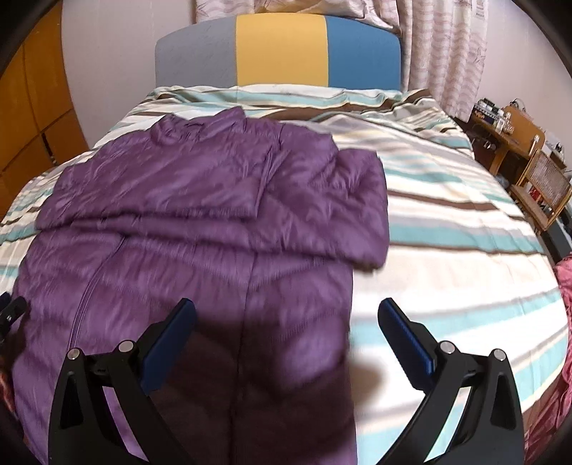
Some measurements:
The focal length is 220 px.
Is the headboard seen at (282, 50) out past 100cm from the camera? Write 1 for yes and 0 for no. 0
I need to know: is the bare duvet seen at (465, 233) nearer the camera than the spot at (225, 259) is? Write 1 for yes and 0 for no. 0
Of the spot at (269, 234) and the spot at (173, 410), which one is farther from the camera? It would be the spot at (269, 234).
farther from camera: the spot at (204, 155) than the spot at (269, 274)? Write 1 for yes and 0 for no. 1
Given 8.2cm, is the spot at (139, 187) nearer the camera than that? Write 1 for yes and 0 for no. 0
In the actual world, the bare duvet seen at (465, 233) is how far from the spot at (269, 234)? 24.8cm or so.
